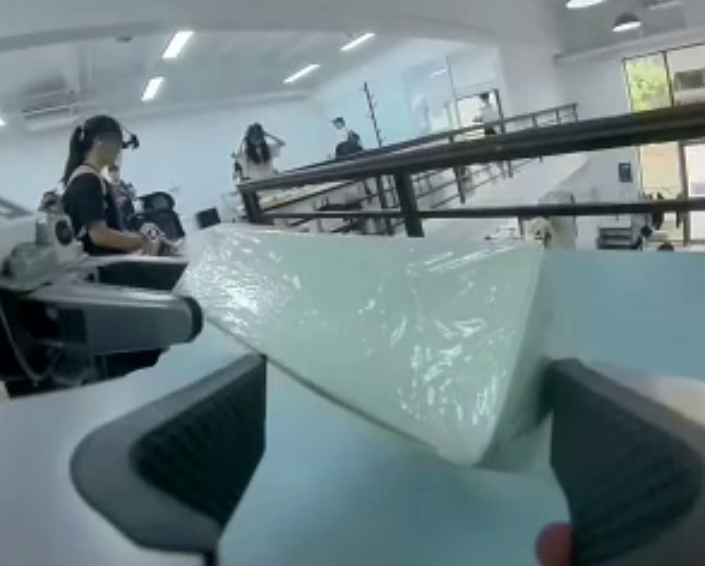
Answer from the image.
Tell me if pixel <475, 85> is nearer to the camera than 1000 cm. Format: JSON
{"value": true}
Tell me if pixel <428, 159> is nearer to the camera than 80 cm. Format: JSON
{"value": false}
Tell me if pixel <404, 133> is nearer to the camera than 300 cm. Format: JSON
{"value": false}
Tell me if pixel <475, 483> is nearer to the camera than 82 cm. Format: JSON
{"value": true}
Tell me if pixel <190, 20> is nearer to the camera than 450 cm. Format: JSON
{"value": true}
Tell me if pixel <523, 169> is nearer to the camera than 300 cm. Format: JSON
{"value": false}
Guess how far pixel <452, 483> is from the lens. [cm] Format: JSON
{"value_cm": 36}
